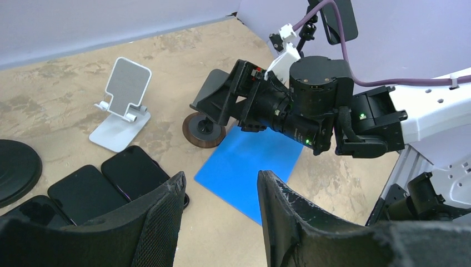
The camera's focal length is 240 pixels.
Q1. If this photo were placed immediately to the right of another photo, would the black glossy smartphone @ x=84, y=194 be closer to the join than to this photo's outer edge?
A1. yes

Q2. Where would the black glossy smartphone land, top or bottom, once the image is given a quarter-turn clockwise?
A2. top

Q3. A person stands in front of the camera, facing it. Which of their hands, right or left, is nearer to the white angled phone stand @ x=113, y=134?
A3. right

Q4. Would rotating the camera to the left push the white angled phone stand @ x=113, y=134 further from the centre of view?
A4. no

